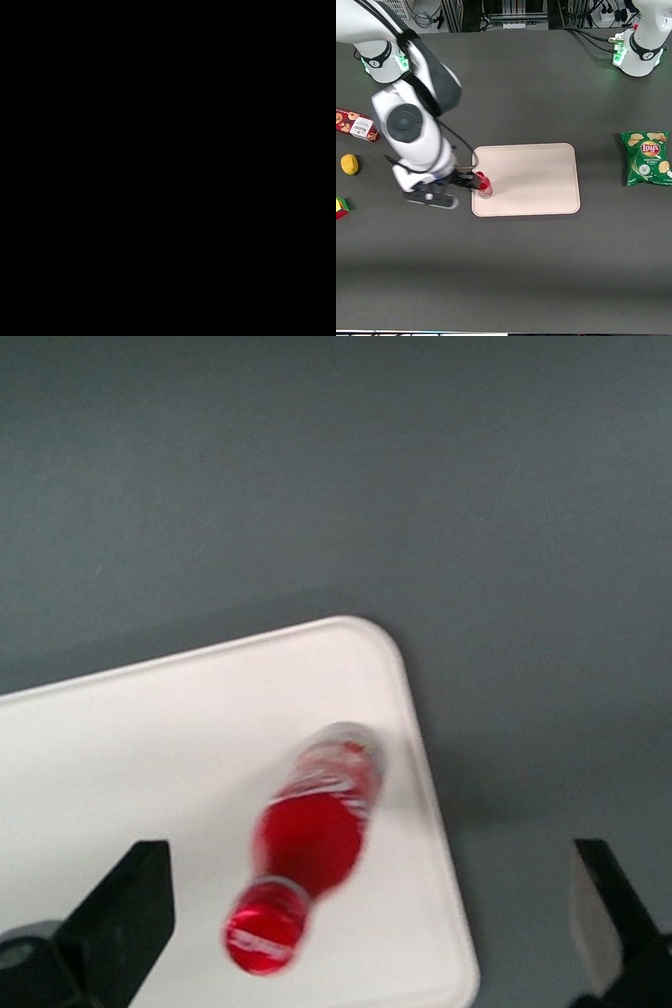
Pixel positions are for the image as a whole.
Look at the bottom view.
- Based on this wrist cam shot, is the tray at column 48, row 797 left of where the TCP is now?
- Yes.
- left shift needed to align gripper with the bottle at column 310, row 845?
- Yes.
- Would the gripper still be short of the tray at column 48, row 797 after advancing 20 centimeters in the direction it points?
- Yes.
